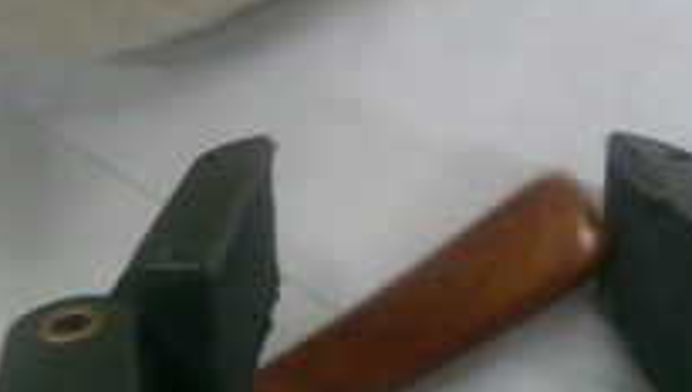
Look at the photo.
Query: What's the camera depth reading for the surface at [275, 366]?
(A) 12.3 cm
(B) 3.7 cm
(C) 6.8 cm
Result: A
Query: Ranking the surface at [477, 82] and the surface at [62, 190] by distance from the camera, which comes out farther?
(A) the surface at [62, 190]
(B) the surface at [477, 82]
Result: A
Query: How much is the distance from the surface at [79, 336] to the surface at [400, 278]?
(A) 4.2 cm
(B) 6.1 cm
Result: B
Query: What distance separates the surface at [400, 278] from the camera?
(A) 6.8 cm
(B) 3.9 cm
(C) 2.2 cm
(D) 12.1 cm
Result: D
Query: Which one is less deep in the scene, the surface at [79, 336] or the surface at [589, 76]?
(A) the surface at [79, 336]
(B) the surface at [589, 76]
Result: A
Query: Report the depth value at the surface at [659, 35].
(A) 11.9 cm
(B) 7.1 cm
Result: A
